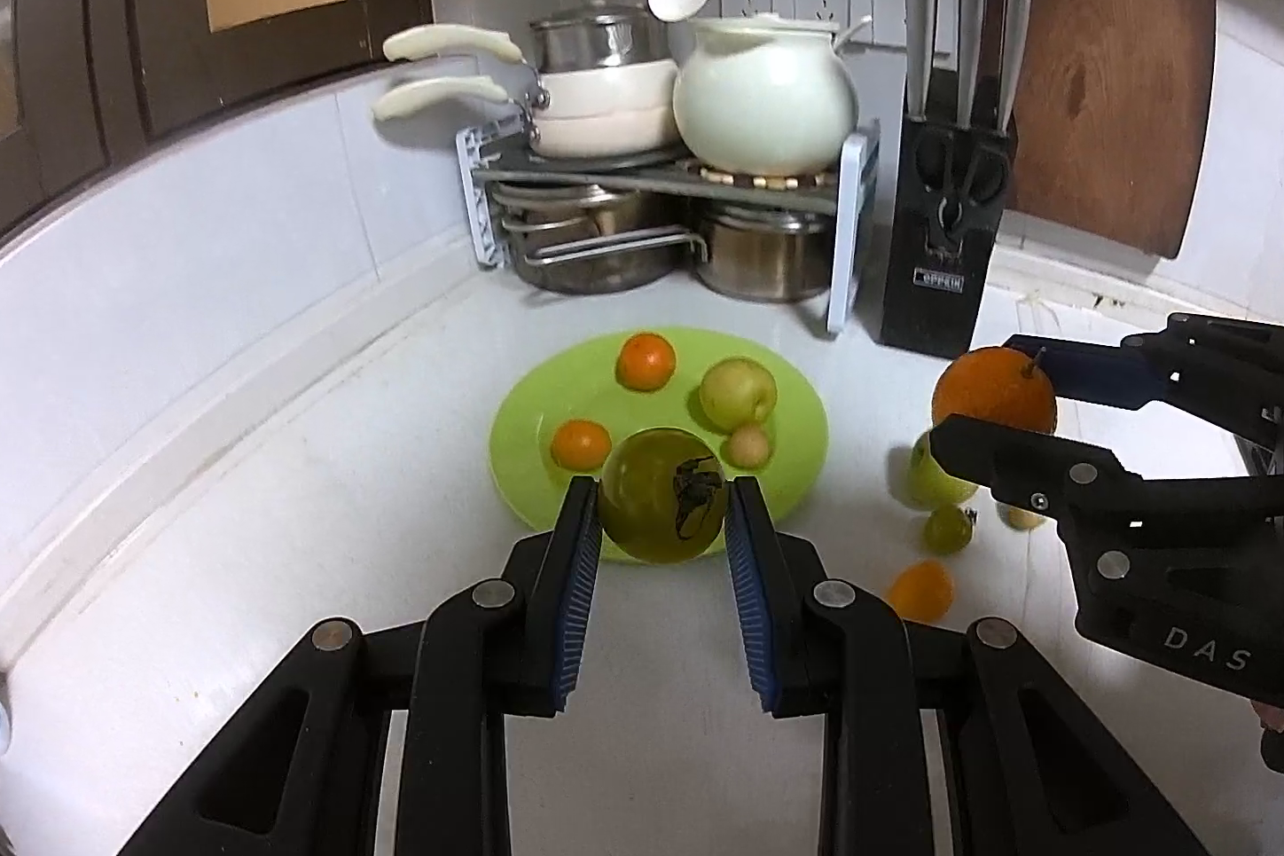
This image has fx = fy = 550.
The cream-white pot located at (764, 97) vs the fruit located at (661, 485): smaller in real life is the fruit.
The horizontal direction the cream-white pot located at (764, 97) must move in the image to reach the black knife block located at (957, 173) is right.
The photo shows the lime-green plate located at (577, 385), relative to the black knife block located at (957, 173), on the left.
